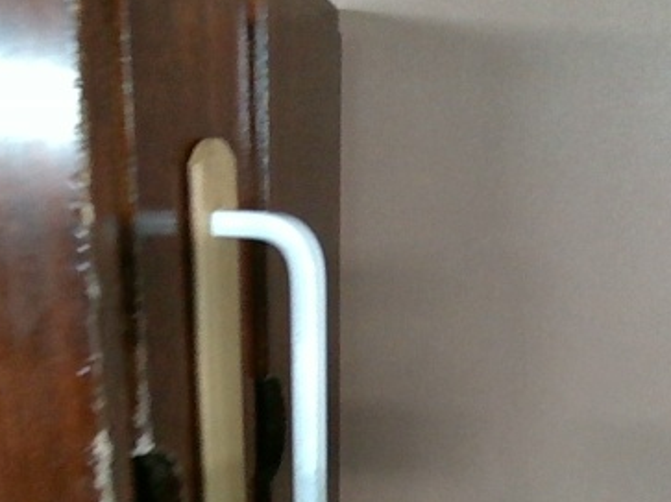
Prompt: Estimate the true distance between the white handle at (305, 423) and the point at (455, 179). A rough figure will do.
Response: ~17 cm

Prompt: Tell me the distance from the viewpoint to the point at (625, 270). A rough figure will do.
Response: ~33 cm

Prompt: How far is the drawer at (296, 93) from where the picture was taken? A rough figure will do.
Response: ~29 cm

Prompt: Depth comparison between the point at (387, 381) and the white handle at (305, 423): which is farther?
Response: The point at (387, 381)

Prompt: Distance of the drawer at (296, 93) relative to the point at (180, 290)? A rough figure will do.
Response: ~11 cm

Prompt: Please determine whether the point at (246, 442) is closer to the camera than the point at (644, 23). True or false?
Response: True

